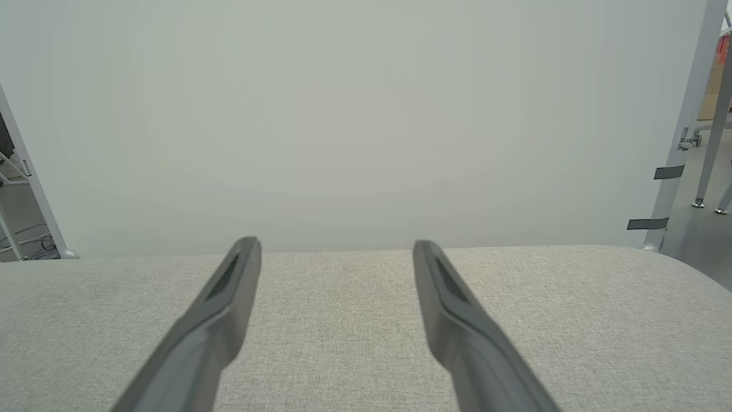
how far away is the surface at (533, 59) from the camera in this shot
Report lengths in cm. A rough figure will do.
60
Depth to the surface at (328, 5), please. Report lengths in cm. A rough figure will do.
58
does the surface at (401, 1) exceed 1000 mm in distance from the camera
nope
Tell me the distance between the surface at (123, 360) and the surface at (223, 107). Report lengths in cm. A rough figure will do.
45
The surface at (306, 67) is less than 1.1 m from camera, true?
yep
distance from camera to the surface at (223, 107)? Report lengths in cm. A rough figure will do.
64
